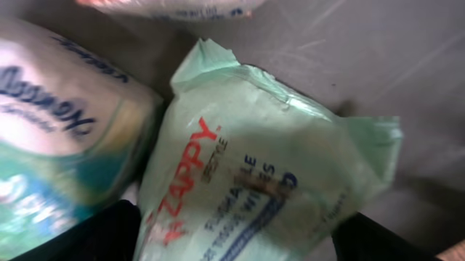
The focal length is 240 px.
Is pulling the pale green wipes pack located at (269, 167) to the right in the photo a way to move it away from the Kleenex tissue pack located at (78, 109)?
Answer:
yes
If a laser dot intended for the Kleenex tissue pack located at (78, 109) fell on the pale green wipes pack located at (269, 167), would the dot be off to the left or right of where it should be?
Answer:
right
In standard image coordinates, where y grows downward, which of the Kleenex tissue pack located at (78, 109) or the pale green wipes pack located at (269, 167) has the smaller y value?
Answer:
the Kleenex tissue pack
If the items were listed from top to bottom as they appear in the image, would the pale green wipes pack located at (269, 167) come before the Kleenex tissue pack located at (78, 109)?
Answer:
no
